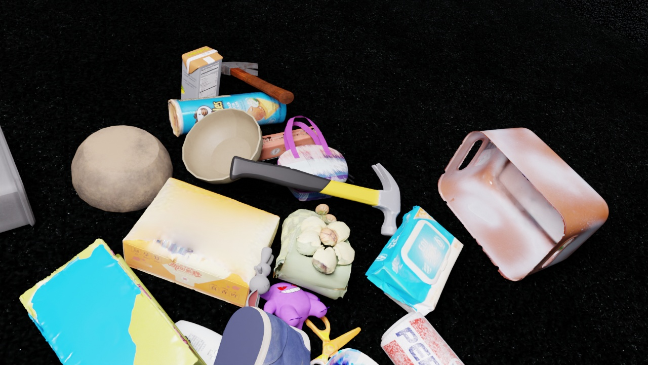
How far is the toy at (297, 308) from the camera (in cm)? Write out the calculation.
Edges: (270, 286), (324, 316)
Physical span across the line of sight ≈ 9.0 cm
Apparent span = √((324 − 270)² + (316 − 286)²) = 62 px
Focal length ≈ 460 px
Distance from the camera = focal length × physical span / apparent span = 460 × 9.0 / 62 = 66.8 cm
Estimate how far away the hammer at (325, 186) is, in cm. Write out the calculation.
Edges: (232, 158), (396, 219)
Physical span across the line of sight ≈ 30.6 cm
Apparent span = √((396 − 232)² + (219 − 158)²) = 175 px
Distance from the camera = focal length × physical span / apparent span = 460 × 30.6 / 175 = 80.4 cm
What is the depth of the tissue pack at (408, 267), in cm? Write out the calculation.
Edges: (442, 226), (392, 300)
Physical span across the line of sight ≈ 15.3 cm
Apparent span = √((442 − 392)² + (300 − 226)²) = 89 px
Distance from the camera = focal length × physical span / apparent span = 460 × 15.3 / 89 = 79.1 cm
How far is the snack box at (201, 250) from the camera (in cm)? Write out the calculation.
Edges: (139, 217), (260, 261)
Physical span across the line of sight ≈ 19.9 cm
Apparent span = √((260 − 139)² + (261 − 217)²) = 129 px
Distance from the camera = focal length × physical span / apparent span = 460 × 19.9 / 129 = 71.0 cm
